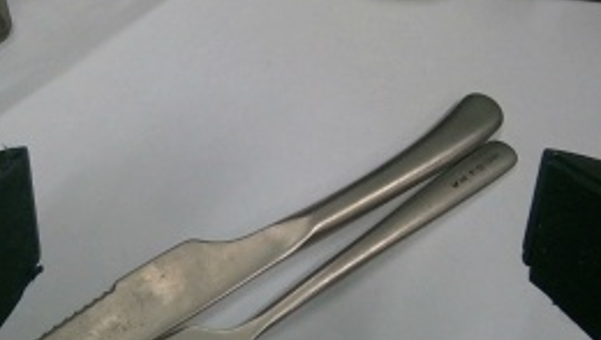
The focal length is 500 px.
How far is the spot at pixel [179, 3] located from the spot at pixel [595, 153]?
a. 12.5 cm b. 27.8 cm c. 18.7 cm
c

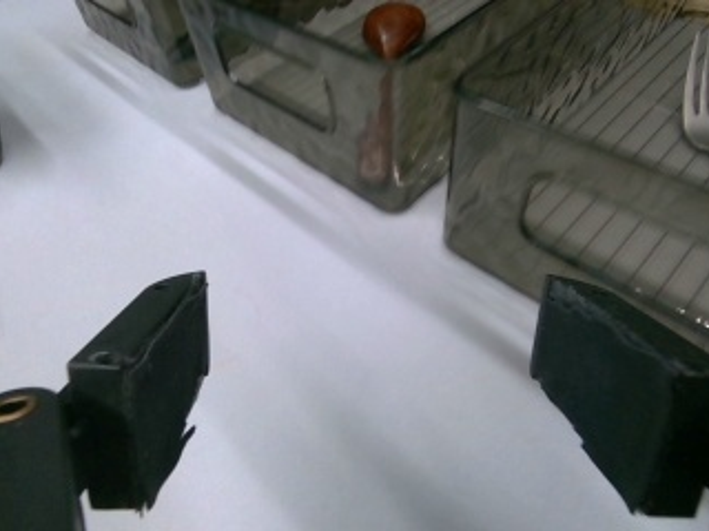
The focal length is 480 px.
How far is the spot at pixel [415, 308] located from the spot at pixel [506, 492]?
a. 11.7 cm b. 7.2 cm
b

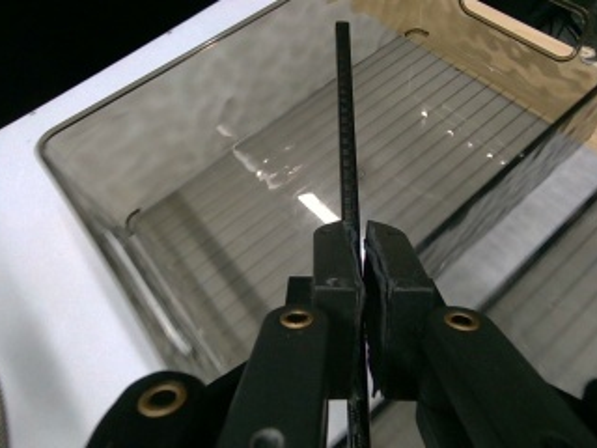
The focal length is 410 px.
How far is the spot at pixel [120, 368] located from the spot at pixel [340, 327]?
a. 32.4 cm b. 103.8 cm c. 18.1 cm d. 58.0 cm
c

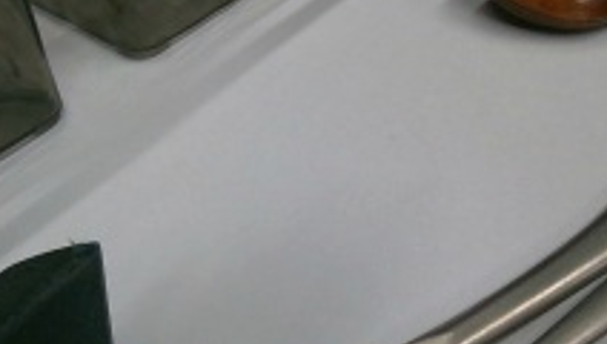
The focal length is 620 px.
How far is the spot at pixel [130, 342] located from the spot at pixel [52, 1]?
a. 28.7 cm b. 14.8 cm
b

